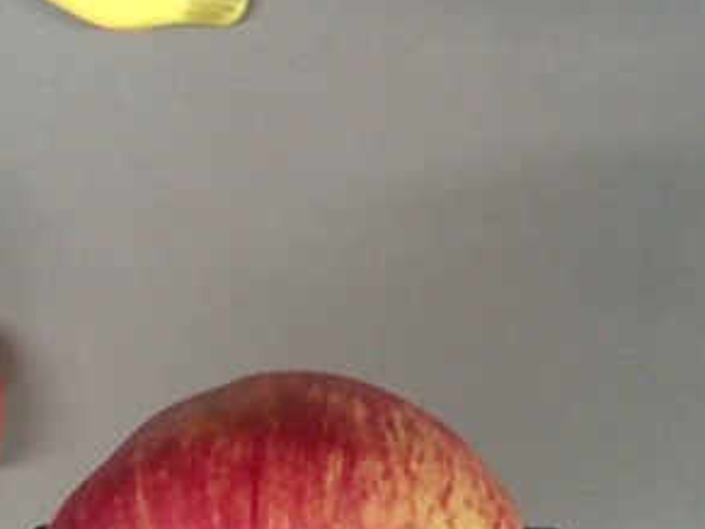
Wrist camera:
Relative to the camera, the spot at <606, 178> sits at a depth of 0.407 m.
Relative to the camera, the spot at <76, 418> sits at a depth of 0.436 m.
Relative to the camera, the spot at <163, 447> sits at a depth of 0.132 m.
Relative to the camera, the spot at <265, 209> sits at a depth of 0.406 m.
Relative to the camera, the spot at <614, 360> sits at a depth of 0.437 m.
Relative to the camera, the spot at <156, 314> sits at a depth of 0.420 m.
